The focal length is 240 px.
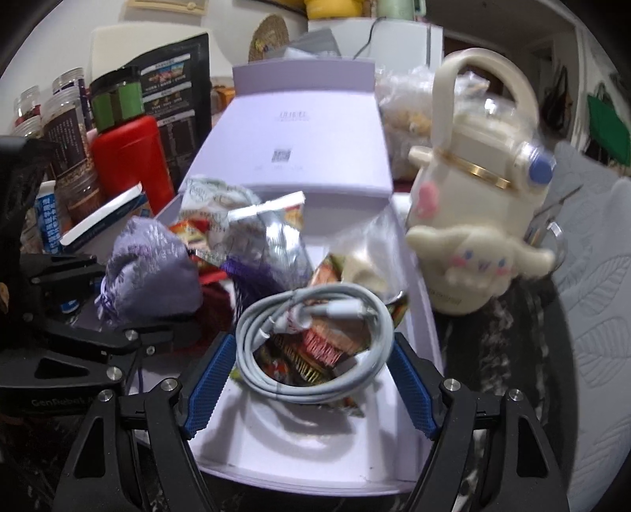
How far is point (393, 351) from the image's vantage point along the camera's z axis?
102mm

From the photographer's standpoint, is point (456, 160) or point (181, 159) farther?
point (181, 159)

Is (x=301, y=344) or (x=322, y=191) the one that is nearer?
(x=301, y=344)

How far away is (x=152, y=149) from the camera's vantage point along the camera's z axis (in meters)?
0.233

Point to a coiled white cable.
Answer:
(315,347)

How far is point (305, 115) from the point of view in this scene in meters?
0.265

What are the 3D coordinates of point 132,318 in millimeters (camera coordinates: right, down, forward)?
(-96, 27, 104)

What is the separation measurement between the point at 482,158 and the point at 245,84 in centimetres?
36.6

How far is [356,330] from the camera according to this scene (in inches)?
4.21

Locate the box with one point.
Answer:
(417, 315)

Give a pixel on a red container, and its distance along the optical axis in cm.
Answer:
[130,157], 20.9 cm

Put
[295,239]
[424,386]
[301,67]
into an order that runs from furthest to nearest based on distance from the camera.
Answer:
[301,67], [295,239], [424,386]

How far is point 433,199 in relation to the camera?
0.129 meters

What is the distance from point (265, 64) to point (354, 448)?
1.506 feet

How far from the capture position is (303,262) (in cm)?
15.4

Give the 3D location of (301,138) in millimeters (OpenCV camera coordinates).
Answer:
(-11, -146, 244)

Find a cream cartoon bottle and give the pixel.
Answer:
(473, 196)

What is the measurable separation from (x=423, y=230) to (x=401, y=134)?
0.882 feet

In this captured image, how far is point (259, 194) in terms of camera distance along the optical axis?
0.722 feet

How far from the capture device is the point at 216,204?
189 mm

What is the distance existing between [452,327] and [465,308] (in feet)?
0.066
